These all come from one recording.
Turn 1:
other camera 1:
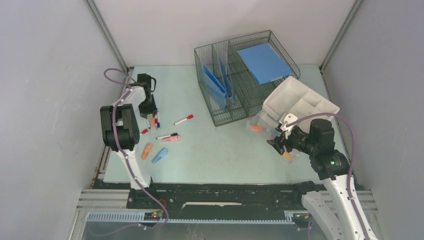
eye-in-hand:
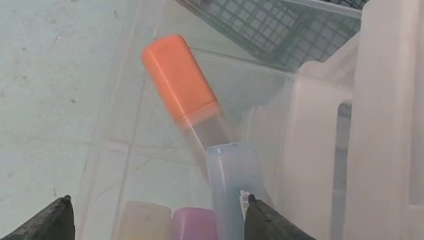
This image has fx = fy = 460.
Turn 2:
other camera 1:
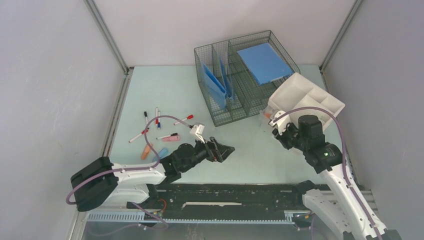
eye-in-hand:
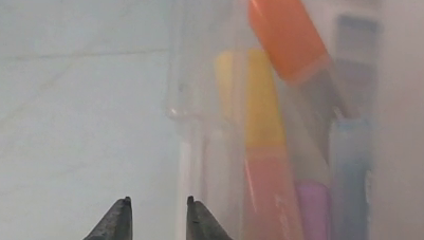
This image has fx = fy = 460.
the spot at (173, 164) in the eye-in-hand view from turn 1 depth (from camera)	369 mm
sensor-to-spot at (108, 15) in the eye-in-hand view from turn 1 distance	400 mm
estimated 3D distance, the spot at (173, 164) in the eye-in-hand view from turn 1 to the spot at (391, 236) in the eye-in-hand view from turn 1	236 mm
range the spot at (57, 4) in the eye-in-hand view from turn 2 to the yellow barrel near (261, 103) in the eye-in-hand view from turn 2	186 mm
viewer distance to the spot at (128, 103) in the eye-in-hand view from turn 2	327 mm
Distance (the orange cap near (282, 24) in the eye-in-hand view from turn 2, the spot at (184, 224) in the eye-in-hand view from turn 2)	175 mm
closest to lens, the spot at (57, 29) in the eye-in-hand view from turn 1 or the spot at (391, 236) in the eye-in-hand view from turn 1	The spot at (391, 236) in the eye-in-hand view from turn 1
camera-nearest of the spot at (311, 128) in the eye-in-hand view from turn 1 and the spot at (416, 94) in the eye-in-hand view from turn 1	The spot at (416, 94) in the eye-in-hand view from turn 1
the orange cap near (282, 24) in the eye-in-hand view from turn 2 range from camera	212 mm
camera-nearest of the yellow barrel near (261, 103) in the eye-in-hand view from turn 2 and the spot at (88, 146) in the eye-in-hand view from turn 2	The yellow barrel near (261, 103) in the eye-in-hand view from turn 2
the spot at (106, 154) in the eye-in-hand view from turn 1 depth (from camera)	357 mm
